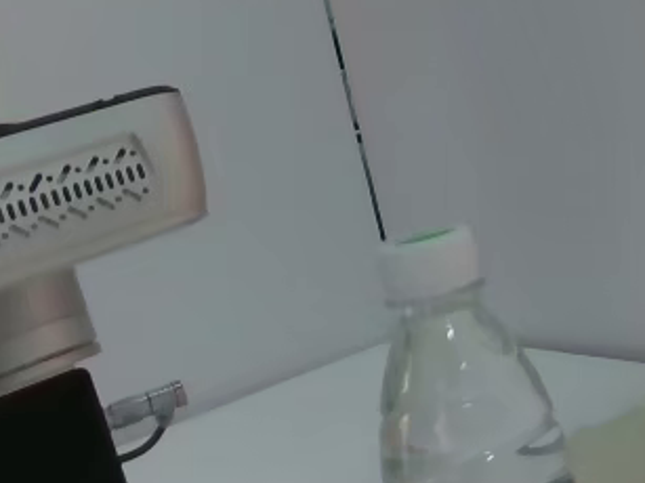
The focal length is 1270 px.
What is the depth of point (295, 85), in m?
1.018
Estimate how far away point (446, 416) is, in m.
0.388
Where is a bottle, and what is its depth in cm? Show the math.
Location: (482, 456)
Endpoints: (380, 453), (554, 413)
Apparent size = sqrt((554 - 380)^2 + (453 - 413)^2) = 179 px
Real size ≈ 5.7 cm
Distance from the camera = focal length * real size / apparent size = 1270 * 5.7 / 179 = 40.4 cm
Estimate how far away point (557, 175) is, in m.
0.858
